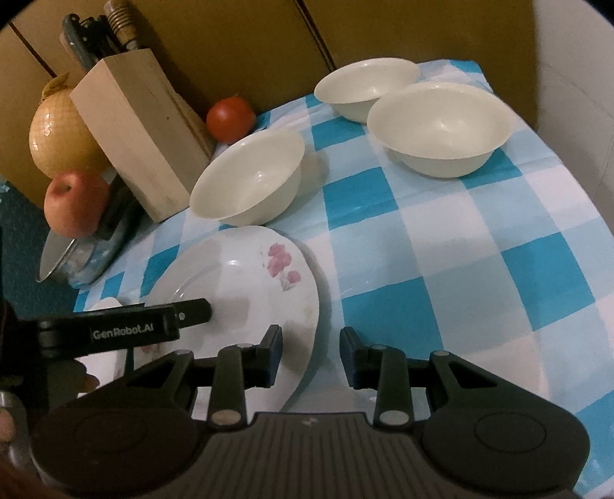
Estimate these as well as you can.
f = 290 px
**From where this photo was taken, how far away is the spot at pixel (108,333)?
1: 58 millimetres
2: 115 millimetres**
2: 115 millimetres

**What depth would a depth sensor at the camera report for the counter at (441,268)?
1: 238 millimetres
2: 166 millimetres**
2: 166 millimetres

**quick check: the spot at pixel (127,144) or the spot at pixel (429,114) closer to cam?
1: the spot at pixel (127,144)
2: the spot at pixel (429,114)**
2: the spot at pixel (429,114)

**The spot at pixel (108,333) is how far from the counter at (441,268)?
1: 387 millimetres
2: 194 millimetres**
2: 194 millimetres

**Which is nearer to us in this shot, the spot at pixel (106,108) or the spot at pixel (348,330)?
1: the spot at pixel (106,108)
2: the spot at pixel (348,330)**
2: the spot at pixel (348,330)

**the depth at the spot at pixel (519,146)?
1: 109 millimetres
2: 65 millimetres
3: 183 millimetres**
3: 183 millimetres

**Could you estimate how far the spot at pixel (220,331) is from the camera?
1: 129 millimetres
2: 201 millimetres
3: 83 millimetres
4: 314 millimetres**
2: 201 millimetres

